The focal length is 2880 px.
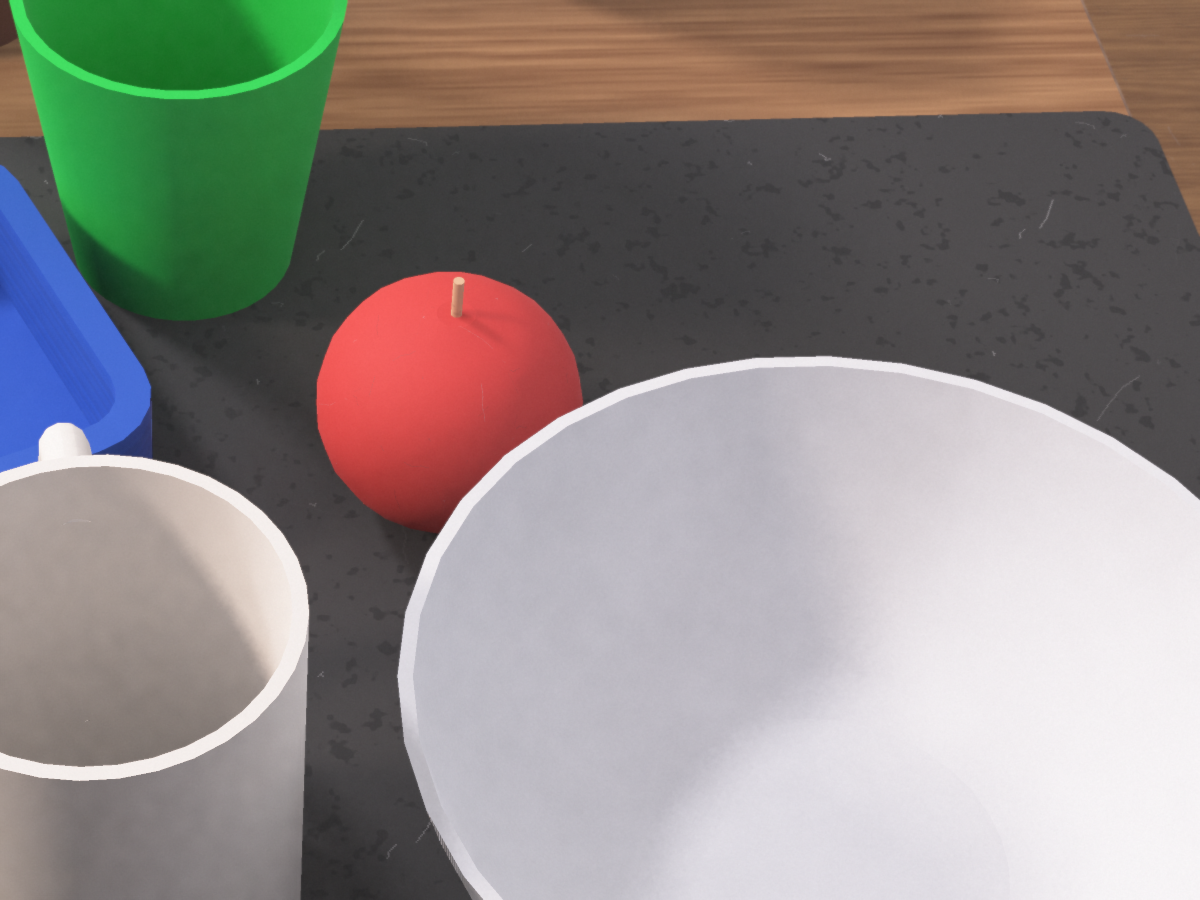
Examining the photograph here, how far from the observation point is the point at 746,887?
0.612m

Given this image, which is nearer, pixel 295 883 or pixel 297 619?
pixel 297 619

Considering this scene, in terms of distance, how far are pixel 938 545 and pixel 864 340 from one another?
0.100m

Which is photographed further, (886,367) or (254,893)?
(886,367)

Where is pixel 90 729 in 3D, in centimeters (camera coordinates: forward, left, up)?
(61.0, 10.8, -5.9)

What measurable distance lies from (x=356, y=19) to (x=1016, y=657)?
28.6 cm

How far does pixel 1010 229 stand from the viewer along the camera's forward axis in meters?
0.774

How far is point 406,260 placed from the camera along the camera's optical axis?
0.744 meters

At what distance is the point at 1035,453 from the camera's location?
0.641 metres

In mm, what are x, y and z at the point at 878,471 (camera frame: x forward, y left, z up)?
(651, -63, -5)

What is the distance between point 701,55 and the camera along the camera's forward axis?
2.673 ft

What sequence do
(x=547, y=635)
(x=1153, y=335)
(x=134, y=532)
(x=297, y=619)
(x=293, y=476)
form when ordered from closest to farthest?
(x=297, y=619) < (x=134, y=532) < (x=547, y=635) < (x=293, y=476) < (x=1153, y=335)

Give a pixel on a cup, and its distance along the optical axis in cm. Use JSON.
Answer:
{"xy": [181, 161], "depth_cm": 67.2}

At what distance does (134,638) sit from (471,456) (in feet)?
0.304

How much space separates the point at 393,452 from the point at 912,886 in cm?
14.9

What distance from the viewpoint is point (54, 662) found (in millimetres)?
591

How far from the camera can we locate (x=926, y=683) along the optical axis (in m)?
0.651

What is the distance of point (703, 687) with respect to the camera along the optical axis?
64.6cm
